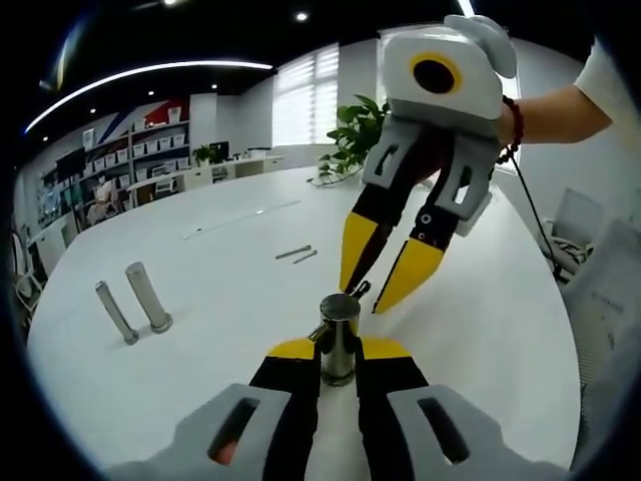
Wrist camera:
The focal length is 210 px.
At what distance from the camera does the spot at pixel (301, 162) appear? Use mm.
about 3357 millimetres
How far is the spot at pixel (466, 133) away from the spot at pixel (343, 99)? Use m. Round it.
about 3.09 metres
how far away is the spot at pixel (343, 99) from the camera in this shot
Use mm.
about 2483 millimetres
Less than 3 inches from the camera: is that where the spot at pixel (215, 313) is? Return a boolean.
false
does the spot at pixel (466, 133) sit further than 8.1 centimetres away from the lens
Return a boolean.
true
